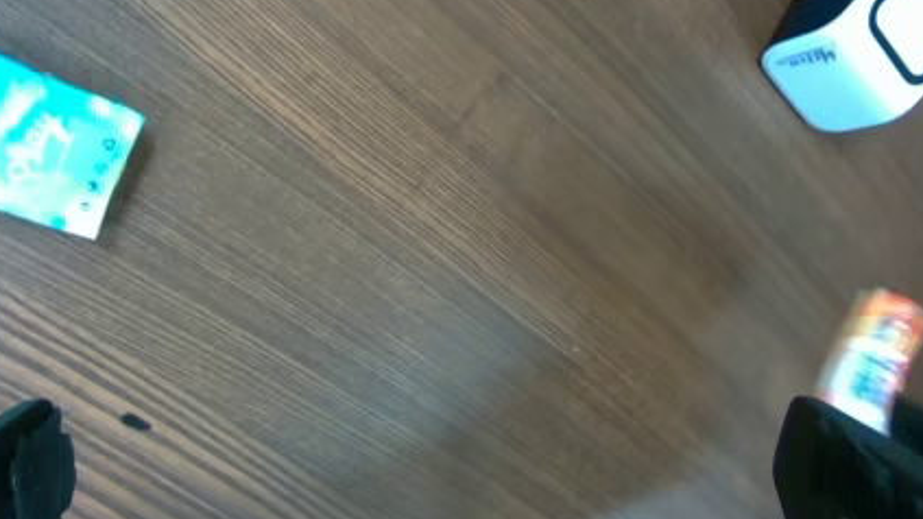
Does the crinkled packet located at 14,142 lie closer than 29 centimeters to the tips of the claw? yes
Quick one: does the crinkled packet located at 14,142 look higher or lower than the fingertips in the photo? higher
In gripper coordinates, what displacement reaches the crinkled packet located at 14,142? left 14.6 centimeters / down 2.4 centimeters / forward 16.2 centimeters
